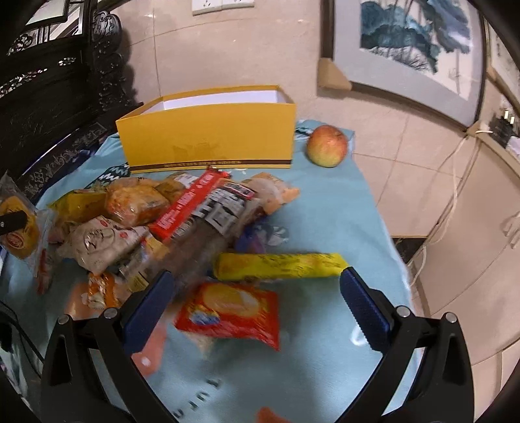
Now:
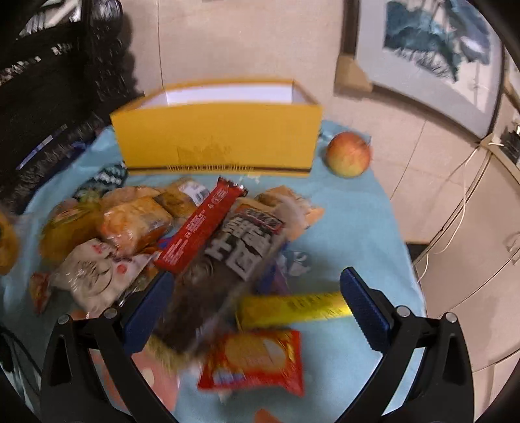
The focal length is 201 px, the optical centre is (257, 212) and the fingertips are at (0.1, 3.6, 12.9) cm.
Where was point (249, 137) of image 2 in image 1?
[234, 134]
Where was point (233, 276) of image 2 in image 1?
[211, 230]
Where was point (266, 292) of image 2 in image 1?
[242, 251]
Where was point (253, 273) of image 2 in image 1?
[229, 228]
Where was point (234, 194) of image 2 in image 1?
[218, 177]
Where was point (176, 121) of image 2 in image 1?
[171, 123]
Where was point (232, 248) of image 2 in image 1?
[211, 208]
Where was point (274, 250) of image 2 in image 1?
[248, 214]
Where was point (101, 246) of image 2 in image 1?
[107, 221]
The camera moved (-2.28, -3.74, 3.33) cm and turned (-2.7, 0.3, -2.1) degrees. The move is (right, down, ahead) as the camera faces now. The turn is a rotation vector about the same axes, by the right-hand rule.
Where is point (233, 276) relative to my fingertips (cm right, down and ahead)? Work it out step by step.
Match in image 1: (211, 230)
Lens distortion: small
Without the rotation = (211, 230) rotated by (2.7, -0.3, 2.1) degrees = (210, 219)
Parallax in y = 219 − 276 = -57 px
Pixels from centre = 219 − 212 = 7 px
Depth = (focal length × move down − pixels from centre × move ahead) / parallax = (201 × (-3.74) − 7 × 3.33) / (-57) = (-751.74 − 23.31) / (-57) = -775.05 / (-57) = 13.6 cm
Right of the camera ≈ -1.7 cm
Down from the camera ≈ 4.5 cm
Offset = (right, down, depth) − fingertips = (-1.7, 4.5, 13.6) − (0.1, 3.6, 12.9) = (-1.8, 0.9, 0.7) cm
Would the fingertips close on that exact spot? yes
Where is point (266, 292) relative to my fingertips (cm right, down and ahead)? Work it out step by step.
Match in image 1: (242, 251)
Lens distortion: too large to triangulate
Estimated depth ≈ 15.3 cm
Right of the camera ≈ 0.7 cm
Down from the camera ≈ 6.4 cm
Offset = (right, down, depth) − fingertips = (0.7, 6.4, 15.3) − (0.1, 3.6, 12.9) = (0.6, 2.8, 2.4) cm
Would the fingertips close on that exact spot? no
